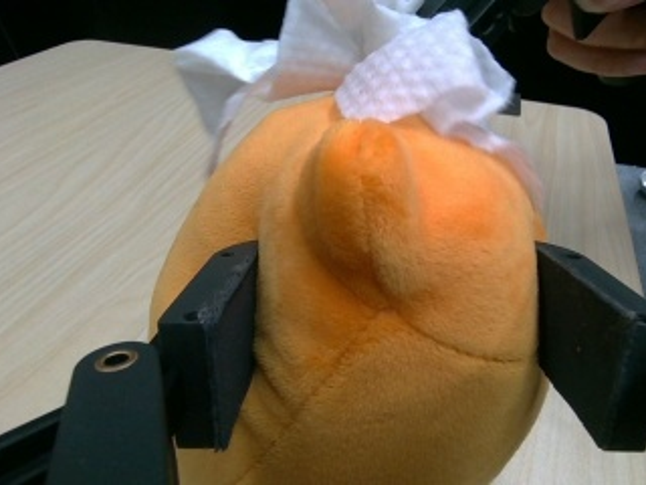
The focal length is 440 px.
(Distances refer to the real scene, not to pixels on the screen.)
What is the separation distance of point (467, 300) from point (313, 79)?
7.9cm

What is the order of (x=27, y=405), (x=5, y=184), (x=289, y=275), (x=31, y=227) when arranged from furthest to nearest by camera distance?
(x=5, y=184) > (x=31, y=227) > (x=27, y=405) > (x=289, y=275)

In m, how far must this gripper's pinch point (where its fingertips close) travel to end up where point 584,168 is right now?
0.271

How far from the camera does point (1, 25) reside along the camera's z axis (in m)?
1.215

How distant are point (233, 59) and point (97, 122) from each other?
0.292 meters

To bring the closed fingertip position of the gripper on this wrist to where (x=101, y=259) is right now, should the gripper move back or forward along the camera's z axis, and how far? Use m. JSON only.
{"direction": "forward", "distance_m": 0.138}

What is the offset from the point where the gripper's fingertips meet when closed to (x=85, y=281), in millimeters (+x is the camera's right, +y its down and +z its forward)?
(-141, 13, 125)

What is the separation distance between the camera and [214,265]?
84 mm

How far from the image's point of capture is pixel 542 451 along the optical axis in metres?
0.160

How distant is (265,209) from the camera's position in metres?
0.091

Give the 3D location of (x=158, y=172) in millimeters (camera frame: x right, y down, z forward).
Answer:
(-114, -49, 315)

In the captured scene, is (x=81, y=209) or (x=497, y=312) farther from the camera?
(x=81, y=209)

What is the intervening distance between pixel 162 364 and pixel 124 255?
20.4cm

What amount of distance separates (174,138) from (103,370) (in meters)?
0.319

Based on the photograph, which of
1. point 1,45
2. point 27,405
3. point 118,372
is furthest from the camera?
point 1,45

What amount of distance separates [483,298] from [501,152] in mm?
30

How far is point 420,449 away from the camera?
0.248ft

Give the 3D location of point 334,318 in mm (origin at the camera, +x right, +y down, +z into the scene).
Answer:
(2, 14, 79)

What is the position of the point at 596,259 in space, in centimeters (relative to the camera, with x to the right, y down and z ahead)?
(15.6, 1.0, 23.8)

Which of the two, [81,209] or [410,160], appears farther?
[81,209]

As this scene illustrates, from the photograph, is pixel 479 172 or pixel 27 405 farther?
pixel 27 405

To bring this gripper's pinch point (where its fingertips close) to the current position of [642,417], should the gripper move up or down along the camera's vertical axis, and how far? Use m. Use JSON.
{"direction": "down", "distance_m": 0.020}

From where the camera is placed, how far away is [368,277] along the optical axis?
0.250 ft

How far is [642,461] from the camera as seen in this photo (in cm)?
15.5

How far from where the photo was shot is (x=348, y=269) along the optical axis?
0.077 metres

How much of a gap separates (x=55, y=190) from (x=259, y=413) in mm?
283

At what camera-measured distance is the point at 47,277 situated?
0.789ft
